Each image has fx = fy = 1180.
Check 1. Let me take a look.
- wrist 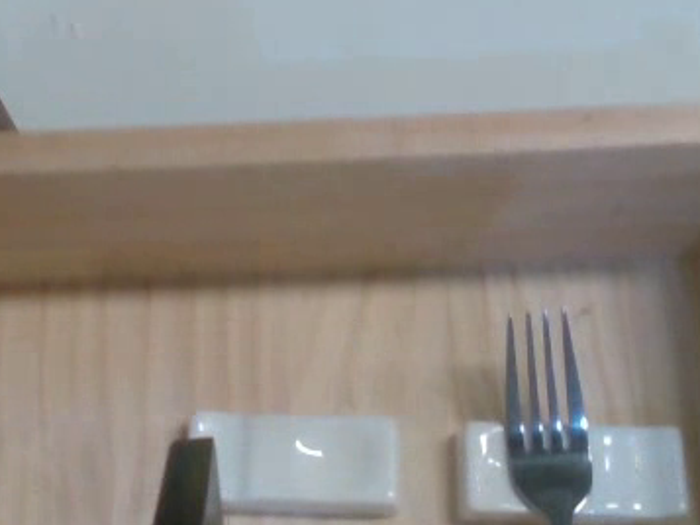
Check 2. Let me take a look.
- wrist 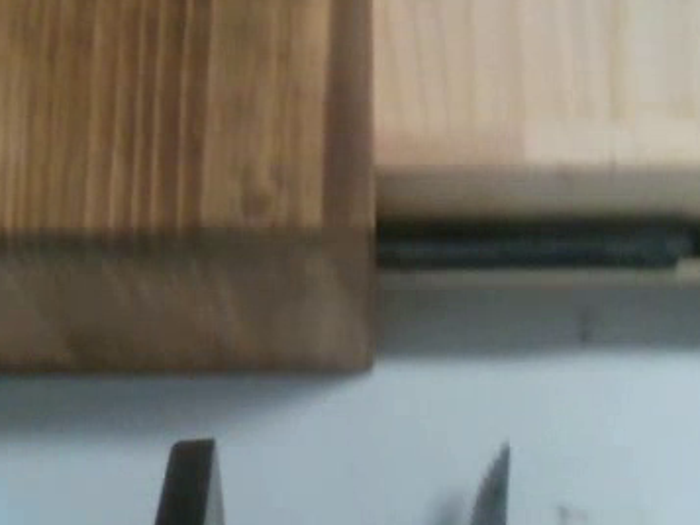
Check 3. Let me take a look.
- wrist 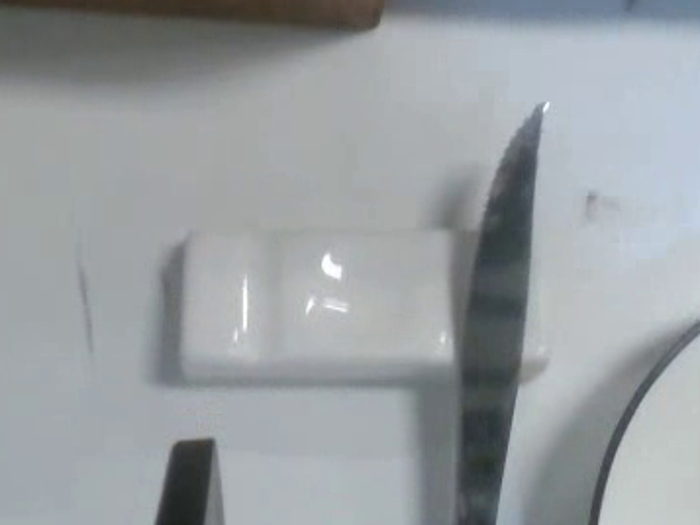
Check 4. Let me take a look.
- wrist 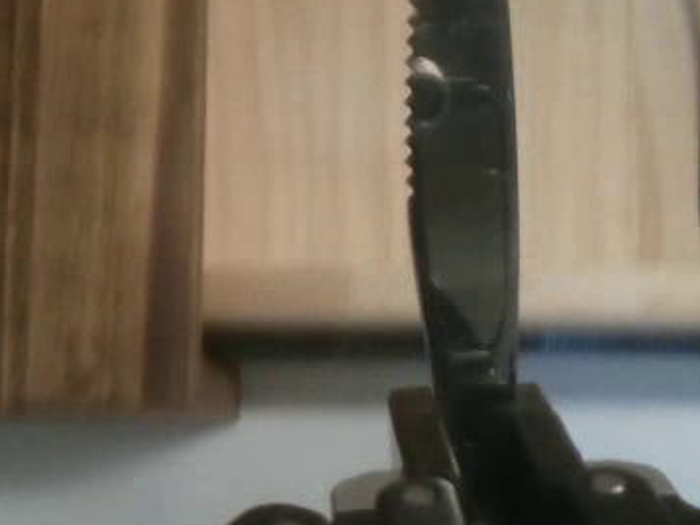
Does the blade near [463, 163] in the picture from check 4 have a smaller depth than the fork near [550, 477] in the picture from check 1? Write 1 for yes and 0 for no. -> 1
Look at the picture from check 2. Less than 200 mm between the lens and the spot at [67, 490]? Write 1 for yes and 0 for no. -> 0
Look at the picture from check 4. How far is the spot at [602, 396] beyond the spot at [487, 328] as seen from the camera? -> ~304 mm.
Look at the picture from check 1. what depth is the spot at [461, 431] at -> ~415 mm.
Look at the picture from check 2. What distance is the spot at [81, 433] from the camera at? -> ~452 mm.
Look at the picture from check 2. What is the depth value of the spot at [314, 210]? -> ~329 mm.
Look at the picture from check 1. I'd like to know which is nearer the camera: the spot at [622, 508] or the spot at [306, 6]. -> The spot at [622, 508].
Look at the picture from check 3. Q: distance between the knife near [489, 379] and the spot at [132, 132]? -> ~134 mm.
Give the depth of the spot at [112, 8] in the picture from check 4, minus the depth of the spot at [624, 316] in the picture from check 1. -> -92 mm.
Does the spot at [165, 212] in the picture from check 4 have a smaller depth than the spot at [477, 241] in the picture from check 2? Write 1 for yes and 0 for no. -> 1
